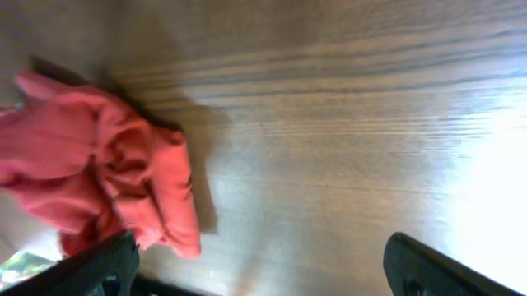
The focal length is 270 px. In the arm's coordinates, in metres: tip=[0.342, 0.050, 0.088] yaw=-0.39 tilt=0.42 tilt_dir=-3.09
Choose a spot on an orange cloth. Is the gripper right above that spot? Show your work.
Orange cloth: pixel (95, 167)
Where the gripper would land: (319, 121)
Gap right in the image ≈ -0.162 m
Gap up in the image ≈ -0.051 m
Image right, in the arm's axes = (cos(yaw), sin(yaw)) = (cos(-0.39), sin(-0.39)) = (0.925, -0.380)
Image up, in the arm's axes = (-sin(yaw), cos(yaw)) = (0.380, 0.925)
Move = gap right · image right + gap up · image up = -0.162 · (0.925, -0.380) + (-0.051) · (0.380, 0.925) = (-0.169, 0.014) m
New position = tip + move = (0.342, 0.050) + (-0.169, 0.014) = (0.173, 0.064) m
Distance to move = √((-0.169)² + 0.014²) = 0.170 m
Lined up (within 0.02 m)? 0.170 ≥ 0.02, so no
